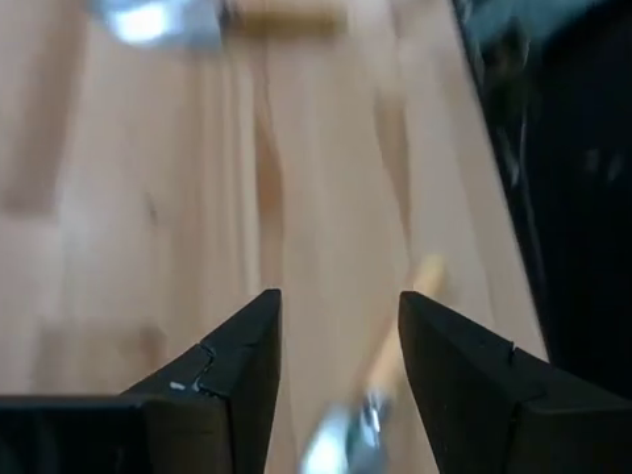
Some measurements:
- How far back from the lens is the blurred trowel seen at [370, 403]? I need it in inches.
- 8.3in
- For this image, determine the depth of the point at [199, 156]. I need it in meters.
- 0.208m
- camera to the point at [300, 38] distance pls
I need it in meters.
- 0.286m
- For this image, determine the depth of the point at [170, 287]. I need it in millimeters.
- 176mm
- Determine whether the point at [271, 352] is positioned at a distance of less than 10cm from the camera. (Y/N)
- Y
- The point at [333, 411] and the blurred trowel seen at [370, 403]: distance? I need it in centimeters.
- 2.1cm
